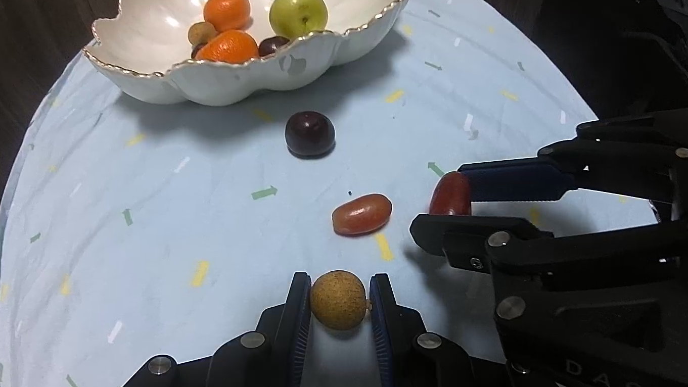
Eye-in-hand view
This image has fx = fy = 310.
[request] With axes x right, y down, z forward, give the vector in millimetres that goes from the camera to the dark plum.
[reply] (-17, -39, 171)
